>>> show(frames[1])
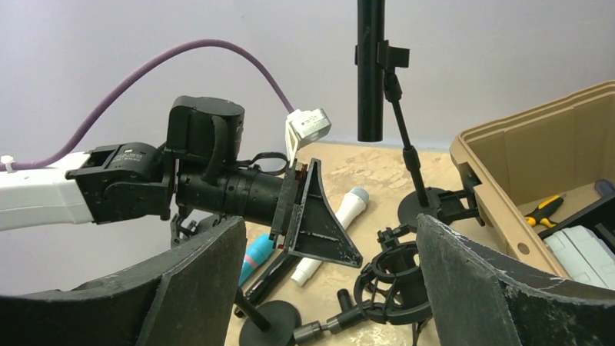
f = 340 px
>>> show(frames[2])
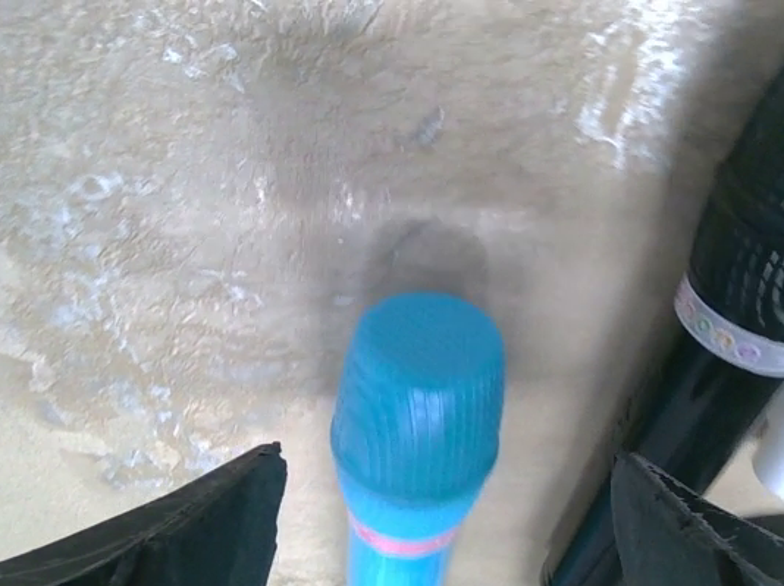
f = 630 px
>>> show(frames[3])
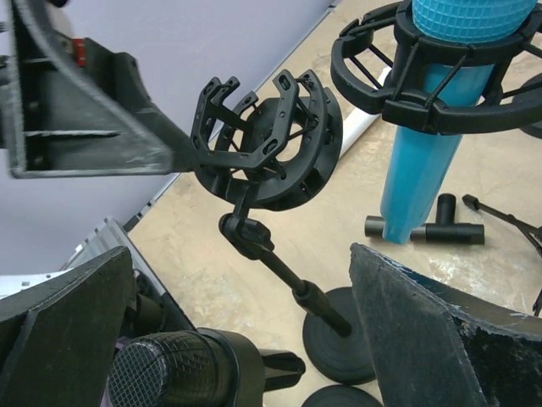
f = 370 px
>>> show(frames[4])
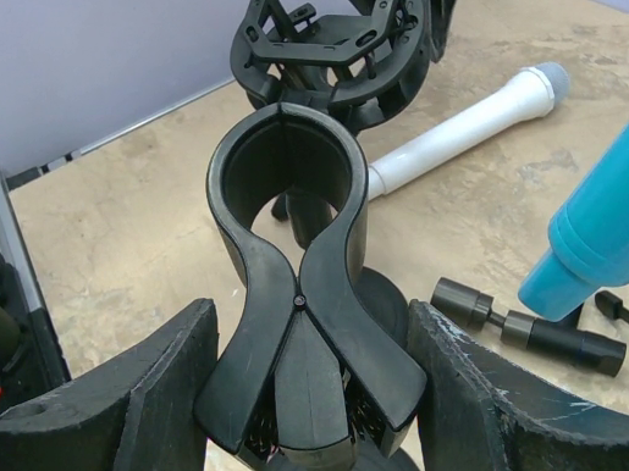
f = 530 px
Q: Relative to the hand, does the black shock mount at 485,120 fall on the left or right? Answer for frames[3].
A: I'd say right.
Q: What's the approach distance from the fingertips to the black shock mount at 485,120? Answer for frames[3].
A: Something like 3.1 cm.
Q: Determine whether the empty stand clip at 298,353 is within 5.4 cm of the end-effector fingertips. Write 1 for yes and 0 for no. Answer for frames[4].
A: 1
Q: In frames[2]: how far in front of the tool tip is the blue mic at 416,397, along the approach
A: 0.6 cm forward.
